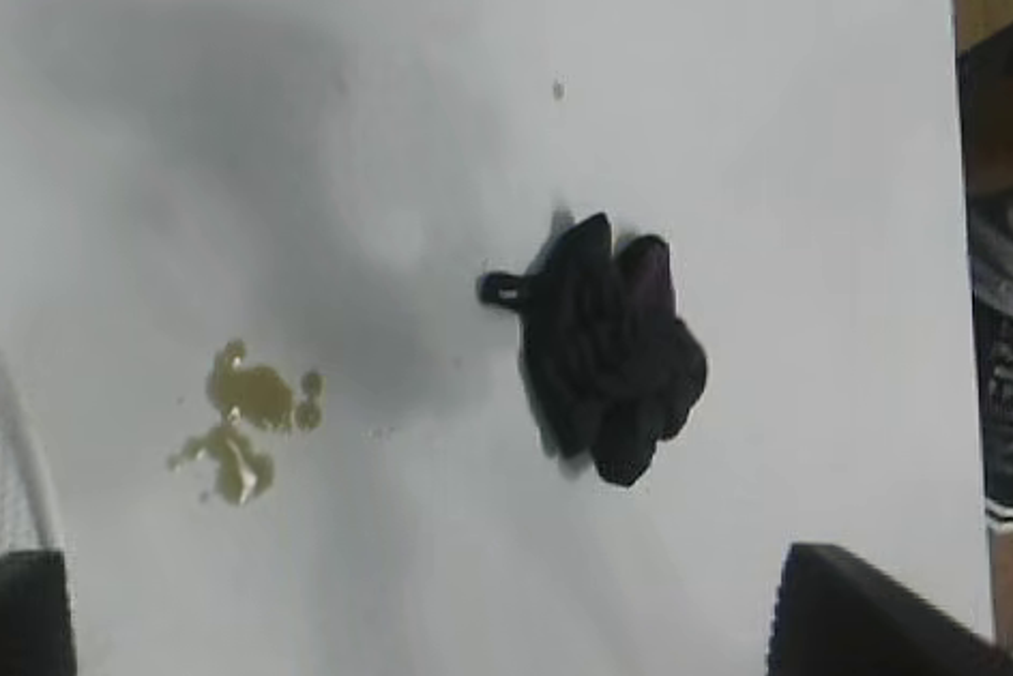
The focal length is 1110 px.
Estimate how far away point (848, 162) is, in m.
0.660
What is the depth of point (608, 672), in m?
0.535
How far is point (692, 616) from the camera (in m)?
0.579
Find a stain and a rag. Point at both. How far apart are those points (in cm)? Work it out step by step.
Stain: at (252, 389), depth ≈ 40.0 cm
Rag: at (610, 348), depth ≈ 48.2 cm
Difference in the image plane ≈ 14.3 cm
Depth difference = 48.2 − 40.0 = 8.2 cm
Distance = √(difference in the image plane² + depth difference²) = √(14.3² + 8.2²) = 16.5 cm
